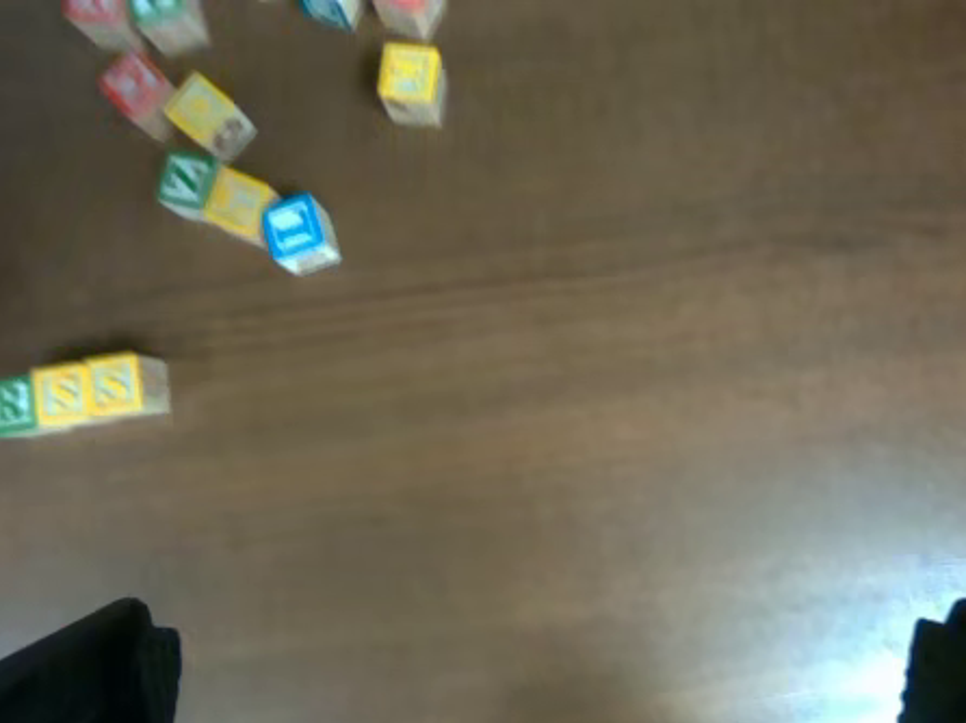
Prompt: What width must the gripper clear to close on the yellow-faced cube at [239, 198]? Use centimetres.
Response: 3.2 centimetres

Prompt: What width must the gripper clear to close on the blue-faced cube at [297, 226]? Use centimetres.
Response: 3.4 centimetres

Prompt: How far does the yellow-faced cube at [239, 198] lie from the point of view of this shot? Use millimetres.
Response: 387 millimetres

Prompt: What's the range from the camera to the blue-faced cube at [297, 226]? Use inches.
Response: 15.1 inches

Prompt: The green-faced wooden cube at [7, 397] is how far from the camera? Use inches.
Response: 15.2 inches

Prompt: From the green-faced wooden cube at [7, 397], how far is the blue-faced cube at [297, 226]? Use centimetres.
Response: 18.7 centimetres

